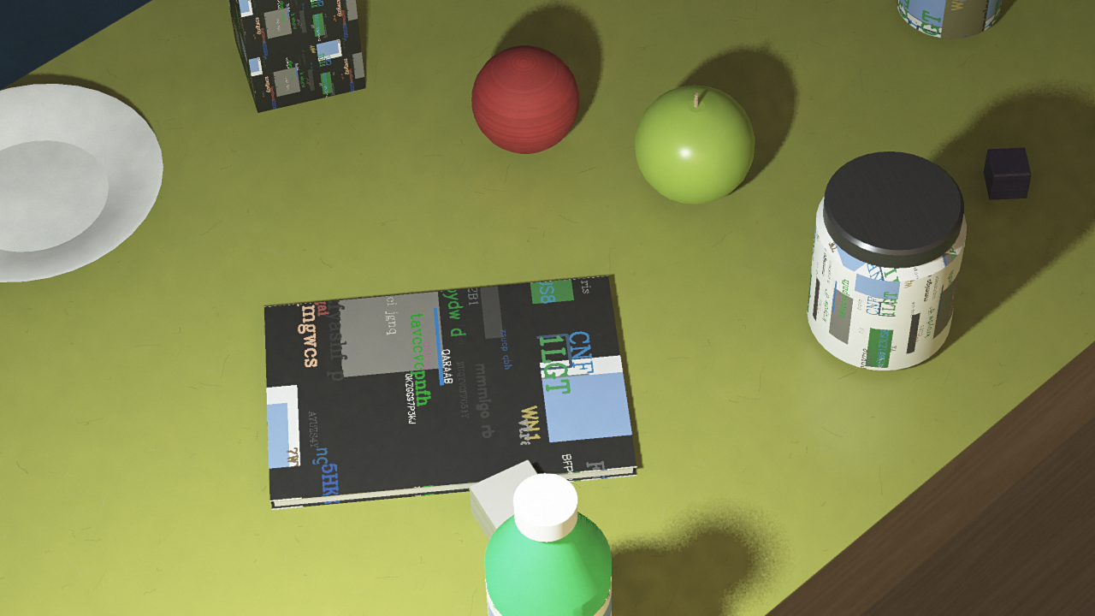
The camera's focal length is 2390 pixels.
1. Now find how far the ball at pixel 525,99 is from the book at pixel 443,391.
0.20 metres
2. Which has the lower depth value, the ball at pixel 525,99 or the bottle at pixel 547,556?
the bottle
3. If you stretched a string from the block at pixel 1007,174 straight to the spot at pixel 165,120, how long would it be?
0.53 metres
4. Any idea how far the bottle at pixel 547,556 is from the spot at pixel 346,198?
0.41 metres
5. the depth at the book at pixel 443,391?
1.36 metres
